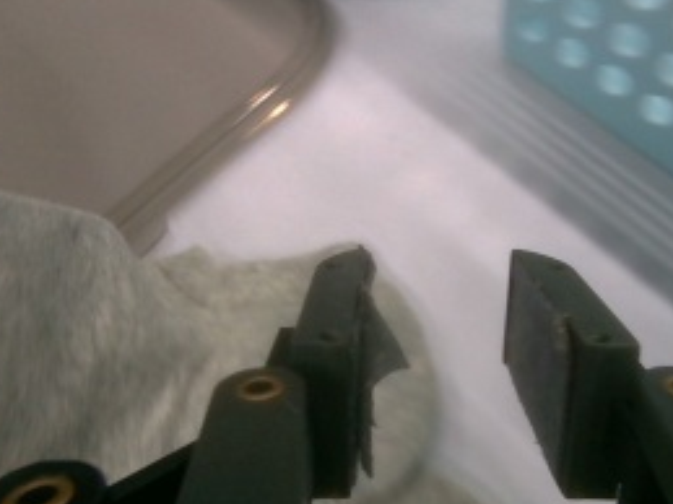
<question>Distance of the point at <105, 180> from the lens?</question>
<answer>0.193 m.</answer>
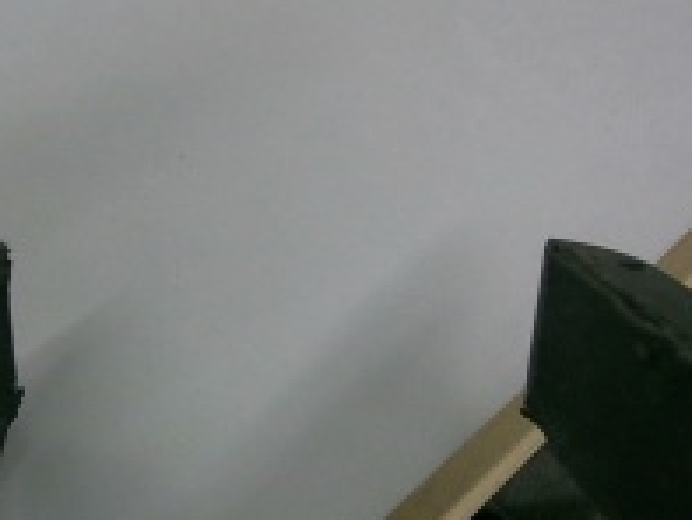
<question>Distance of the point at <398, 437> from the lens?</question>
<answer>0.113 m.</answer>
